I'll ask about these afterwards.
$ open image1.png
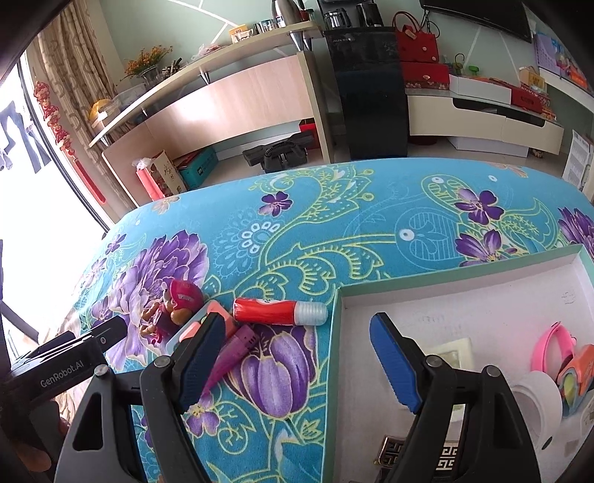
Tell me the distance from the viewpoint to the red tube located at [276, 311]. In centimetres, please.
17.2 centimetres
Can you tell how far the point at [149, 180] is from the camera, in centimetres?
110.9 centimetres
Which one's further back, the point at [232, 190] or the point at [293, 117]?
The point at [293, 117]
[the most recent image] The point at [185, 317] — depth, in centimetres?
18.7 centimetres
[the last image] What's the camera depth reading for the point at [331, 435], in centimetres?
10.0 centimetres
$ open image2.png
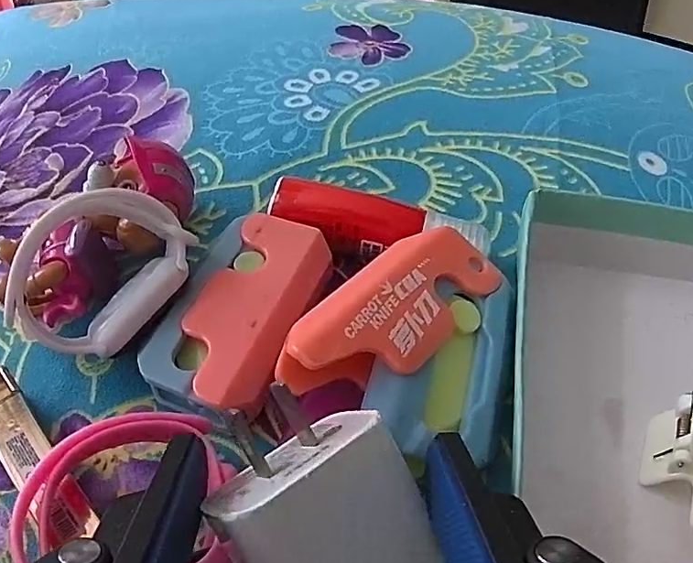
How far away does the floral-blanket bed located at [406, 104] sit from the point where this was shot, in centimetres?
25.0 centimetres
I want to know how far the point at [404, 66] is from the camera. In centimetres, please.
27.0 centimetres
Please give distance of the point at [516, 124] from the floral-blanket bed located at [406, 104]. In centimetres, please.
5.2 centimetres
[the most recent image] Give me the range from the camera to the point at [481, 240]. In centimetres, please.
18.2 centimetres
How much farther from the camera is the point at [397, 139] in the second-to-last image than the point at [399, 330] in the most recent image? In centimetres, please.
83.6 centimetres
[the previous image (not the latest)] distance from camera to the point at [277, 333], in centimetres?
18.0 centimetres
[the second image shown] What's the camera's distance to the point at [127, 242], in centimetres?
18.1 centimetres
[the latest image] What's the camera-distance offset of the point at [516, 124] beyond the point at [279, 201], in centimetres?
5.1 centimetres
